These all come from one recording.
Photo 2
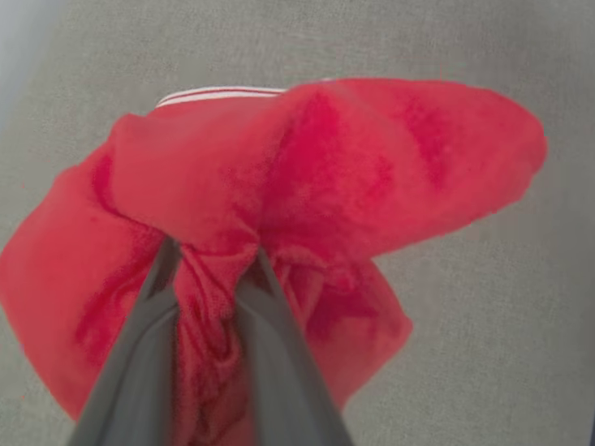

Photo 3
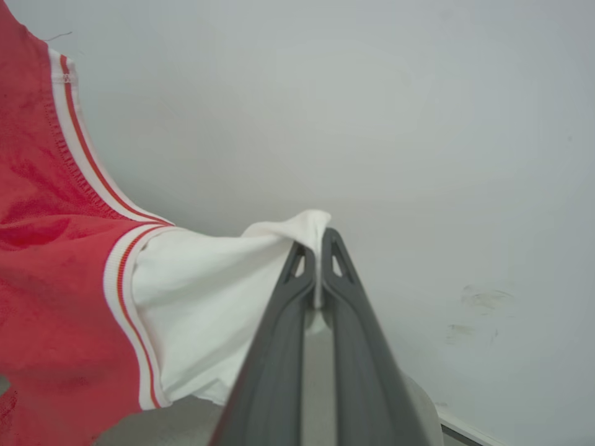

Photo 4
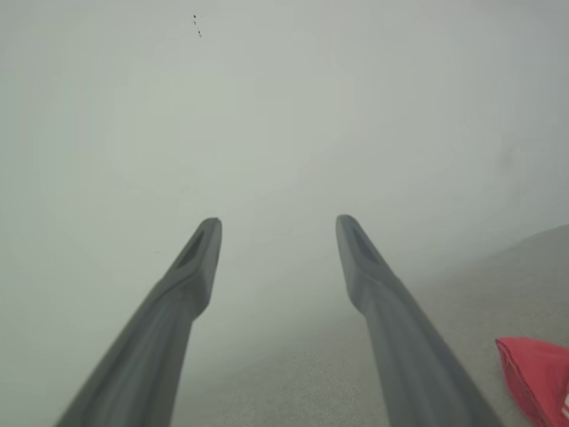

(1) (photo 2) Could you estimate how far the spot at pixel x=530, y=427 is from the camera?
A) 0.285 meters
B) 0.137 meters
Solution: A) 0.285 meters
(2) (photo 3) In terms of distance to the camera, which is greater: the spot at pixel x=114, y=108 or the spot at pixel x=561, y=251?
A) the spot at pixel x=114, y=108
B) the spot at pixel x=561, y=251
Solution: A) the spot at pixel x=114, y=108
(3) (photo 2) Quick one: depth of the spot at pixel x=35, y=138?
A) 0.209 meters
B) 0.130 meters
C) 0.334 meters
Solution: C) 0.334 meters
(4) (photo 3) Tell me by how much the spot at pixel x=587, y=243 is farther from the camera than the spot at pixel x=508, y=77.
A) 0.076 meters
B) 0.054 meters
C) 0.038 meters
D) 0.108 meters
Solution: A) 0.076 meters
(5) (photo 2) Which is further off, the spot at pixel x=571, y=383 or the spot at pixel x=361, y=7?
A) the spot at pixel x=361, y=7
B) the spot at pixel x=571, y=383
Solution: A) the spot at pixel x=361, y=7
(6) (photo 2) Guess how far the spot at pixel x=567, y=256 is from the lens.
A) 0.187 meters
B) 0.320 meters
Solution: B) 0.320 meters
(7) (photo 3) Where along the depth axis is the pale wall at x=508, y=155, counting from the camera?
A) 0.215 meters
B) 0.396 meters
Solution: B) 0.396 meters
